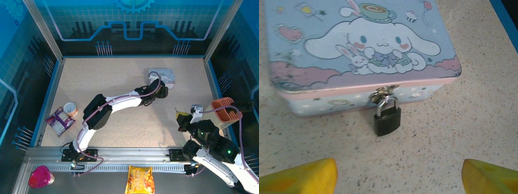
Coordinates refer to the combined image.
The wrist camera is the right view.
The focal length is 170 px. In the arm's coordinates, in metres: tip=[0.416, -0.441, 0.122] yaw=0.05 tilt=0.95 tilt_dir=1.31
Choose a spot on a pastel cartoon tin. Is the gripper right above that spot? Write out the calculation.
Pastel cartoon tin: at (361, 48)
Where the gripper would land: (360, 173)
Offset right in the picture: about -0.024 m
Offset up in the picture: about 0.098 m
Picture right, in the arm's axes = (cos(yaw), sin(yaw)) = (cos(0.05), sin(0.05)) = (0.999, 0.050)
Picture up, in the arm's axes = (-sin(yaw), cos(yaw)) = (-0.050, 0.999)
Move = offset right * picture right + offset up * picture up = -0.024 * (0.999, 0.050) + 0.098 * (-0.050, 0.999) = (-0.029, 0.097) m
New position = tip + move = (0.416, -0.441) + (-0.029, 0.097) = (0.387, -0.344) m
Length of the move = sqrt((-0.029)^2 + 0.097^2) = 0.101 m
Lined up (within 0.02 m)? 0.101 >= 0.02, so no
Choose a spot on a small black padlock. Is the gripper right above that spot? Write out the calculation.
Small black padlock: at (386, 119)
Where the gripper would land: (360, 173)
Offset right in the picture: about 0.018 m
Offset up in the picture: about 0.054 m
Picture right, in the arm's axes = (cos(yaw), sin(yaw)) = (cos(0.05), sin(0.05)) = (0.999, 0.050)
Picture up, in the arm's axes = (-sin(yaw), cos(yaw)) = (-0.050, 0.999)
Move = offset right * picture right + offset up * picture up = 0.018 * (0.999, 0.050) + 0.054 * (-0.050, 0.999) = (0.015, 0.055) m
New position = tip + move = (0.416, -0.441) + (0.015, 0.055) = (0.431, -0.386) m
Length of the move = sqrt(0.015^2 + 0.055^2) = 0.057 m
Lined up (within 0.02 m)? 0.057 >= 0.02, so no
